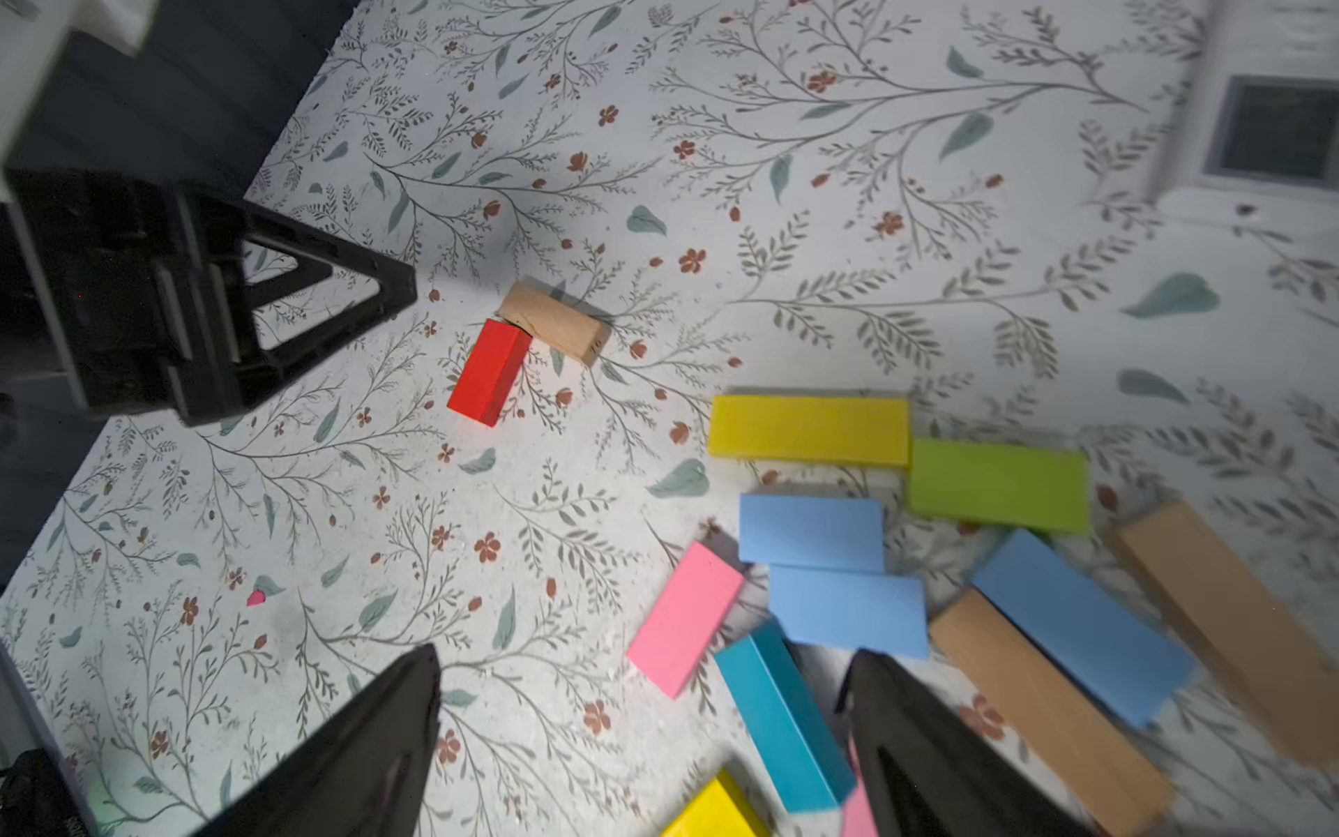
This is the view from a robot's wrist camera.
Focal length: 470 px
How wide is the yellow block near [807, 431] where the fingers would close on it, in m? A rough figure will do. ~0.03 meters
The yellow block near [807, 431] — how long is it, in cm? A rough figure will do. ~9 centimeters
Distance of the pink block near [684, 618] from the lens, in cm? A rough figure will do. ~21 centimeters
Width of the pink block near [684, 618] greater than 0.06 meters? no
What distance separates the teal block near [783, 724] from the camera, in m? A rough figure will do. ~0.18 meters
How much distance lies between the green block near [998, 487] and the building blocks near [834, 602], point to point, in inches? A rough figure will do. ~3 inches
